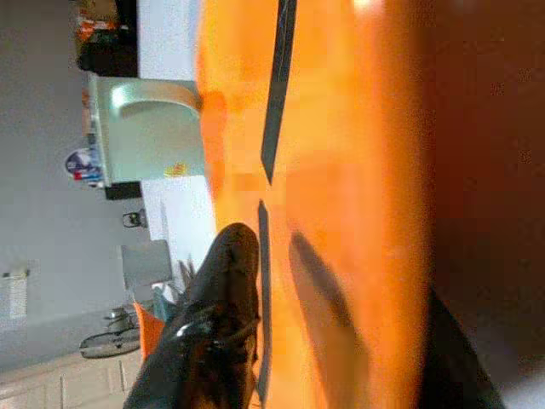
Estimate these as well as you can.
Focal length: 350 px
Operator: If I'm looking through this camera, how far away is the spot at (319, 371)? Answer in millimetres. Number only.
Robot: 89
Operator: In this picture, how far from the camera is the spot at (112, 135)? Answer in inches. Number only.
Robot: 9.3
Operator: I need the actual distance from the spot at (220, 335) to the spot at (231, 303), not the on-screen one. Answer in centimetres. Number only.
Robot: 0.7
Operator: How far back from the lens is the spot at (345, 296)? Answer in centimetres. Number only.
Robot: 7.7
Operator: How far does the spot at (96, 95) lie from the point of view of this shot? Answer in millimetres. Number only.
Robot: 228
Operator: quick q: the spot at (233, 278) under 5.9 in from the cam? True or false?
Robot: true
